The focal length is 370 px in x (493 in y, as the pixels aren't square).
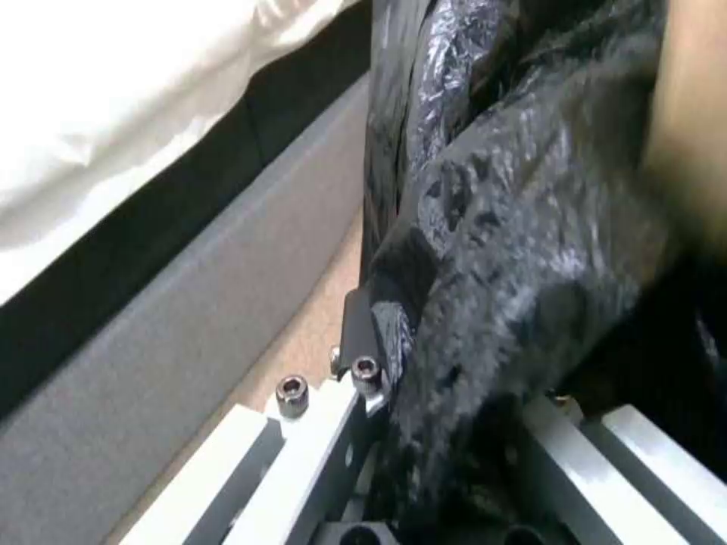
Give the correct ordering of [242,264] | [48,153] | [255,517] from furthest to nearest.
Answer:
[242,264]
[48,153]
[255,517]

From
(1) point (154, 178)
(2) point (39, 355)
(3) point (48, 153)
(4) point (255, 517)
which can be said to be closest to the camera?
(4) point (255, 517)

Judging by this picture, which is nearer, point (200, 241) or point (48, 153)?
point (48, 153)

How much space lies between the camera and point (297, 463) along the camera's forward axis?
7.2cm

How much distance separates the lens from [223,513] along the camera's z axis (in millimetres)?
69

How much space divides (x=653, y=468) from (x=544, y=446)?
0.018 metres

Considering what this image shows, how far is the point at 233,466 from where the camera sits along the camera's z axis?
73 millimetres

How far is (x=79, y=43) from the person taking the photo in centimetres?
29.4

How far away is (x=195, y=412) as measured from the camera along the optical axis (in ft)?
1.636

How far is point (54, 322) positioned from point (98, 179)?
11.6 cm

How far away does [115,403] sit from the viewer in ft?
1.353

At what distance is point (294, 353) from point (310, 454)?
0.518m

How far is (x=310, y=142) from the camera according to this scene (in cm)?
63.5

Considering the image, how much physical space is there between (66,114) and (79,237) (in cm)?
8.1

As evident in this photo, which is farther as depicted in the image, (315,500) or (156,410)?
(156,410)

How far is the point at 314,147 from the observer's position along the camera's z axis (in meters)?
0.633

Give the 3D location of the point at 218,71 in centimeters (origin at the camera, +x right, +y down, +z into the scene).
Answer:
(-16.4, -17.2, 41.4)

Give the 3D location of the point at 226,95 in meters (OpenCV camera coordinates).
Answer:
(-0.165, -0.161, 0.440)

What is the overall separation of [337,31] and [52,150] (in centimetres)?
50.1

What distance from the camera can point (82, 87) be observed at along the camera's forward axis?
30.0 cm

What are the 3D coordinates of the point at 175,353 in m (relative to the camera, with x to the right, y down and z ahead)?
(-0.235, 0.070, 0.460)

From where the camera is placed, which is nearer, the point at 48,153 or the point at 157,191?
the point at 48,153

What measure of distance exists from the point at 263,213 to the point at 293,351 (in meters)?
0.166
